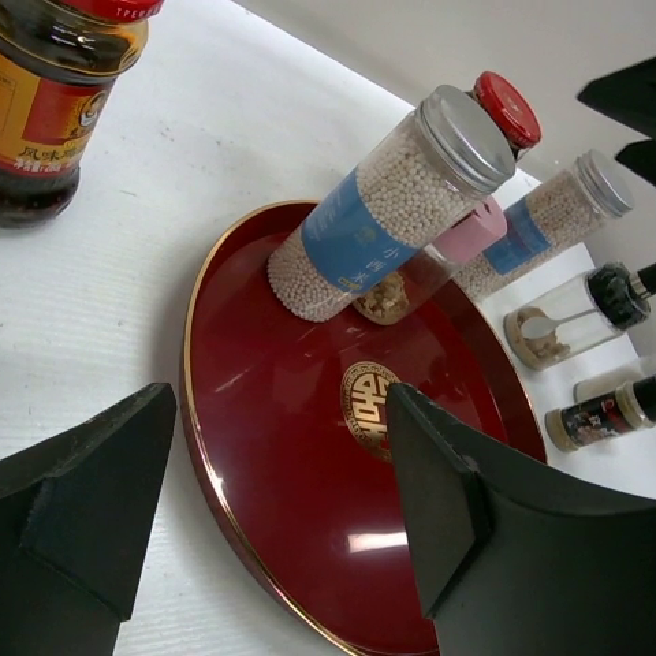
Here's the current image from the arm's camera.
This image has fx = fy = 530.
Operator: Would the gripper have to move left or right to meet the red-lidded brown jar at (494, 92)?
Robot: Horizontally, the red-lidded brown jar at (494, 92) is offset from the gripper to the right.
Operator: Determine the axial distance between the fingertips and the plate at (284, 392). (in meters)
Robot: The forward distance from the fingertips along the approach axis to the plate at (284, 392) is 0.090 meters.
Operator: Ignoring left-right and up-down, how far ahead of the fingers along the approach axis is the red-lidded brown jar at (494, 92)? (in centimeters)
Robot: Along the gripper's pointing direction, the red-lidded brown jar at (494, 92) lies ahead of the fingertips by 28.7 centimeters.
